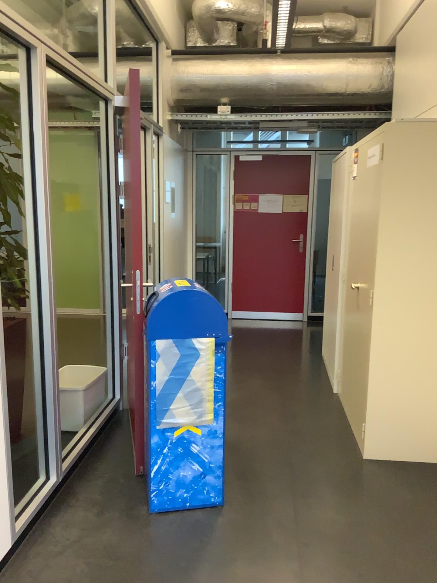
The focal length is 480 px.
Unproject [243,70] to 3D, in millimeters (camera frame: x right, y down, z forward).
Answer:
(249, -2055, 4645)

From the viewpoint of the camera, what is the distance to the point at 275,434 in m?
3.09

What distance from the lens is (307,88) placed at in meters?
4.64

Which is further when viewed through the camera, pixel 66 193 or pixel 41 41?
pixel 66 193

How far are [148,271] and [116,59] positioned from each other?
1.86m

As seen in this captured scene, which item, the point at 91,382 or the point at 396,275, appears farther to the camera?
the point at 91,382

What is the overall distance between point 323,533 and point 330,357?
2.18 m

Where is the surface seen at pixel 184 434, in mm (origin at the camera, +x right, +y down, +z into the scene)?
(-156, 705, 2279)

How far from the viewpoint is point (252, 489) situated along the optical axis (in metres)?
2.49

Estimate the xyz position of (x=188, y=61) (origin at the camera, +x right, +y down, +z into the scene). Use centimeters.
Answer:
(-28, -215, 467)

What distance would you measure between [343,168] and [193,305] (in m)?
1.72

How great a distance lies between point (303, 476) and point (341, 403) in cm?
89

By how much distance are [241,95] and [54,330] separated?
3.22 meters

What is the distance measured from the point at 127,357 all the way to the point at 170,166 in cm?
224

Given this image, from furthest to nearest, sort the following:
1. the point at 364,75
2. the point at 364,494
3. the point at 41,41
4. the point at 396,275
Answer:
the point at 364,75
the point at 396,275
the point at 364,494
the point at 41,41

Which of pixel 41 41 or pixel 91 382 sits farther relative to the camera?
pixel 91 382

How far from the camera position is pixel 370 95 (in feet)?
15.3

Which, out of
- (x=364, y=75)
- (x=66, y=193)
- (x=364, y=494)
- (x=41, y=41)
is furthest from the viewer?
(x=364, y=75)

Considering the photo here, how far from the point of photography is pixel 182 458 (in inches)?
90.4

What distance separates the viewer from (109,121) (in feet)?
10.2

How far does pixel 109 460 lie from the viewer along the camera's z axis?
9.04 feet

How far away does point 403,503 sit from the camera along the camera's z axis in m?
2.40

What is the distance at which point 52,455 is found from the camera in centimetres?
240
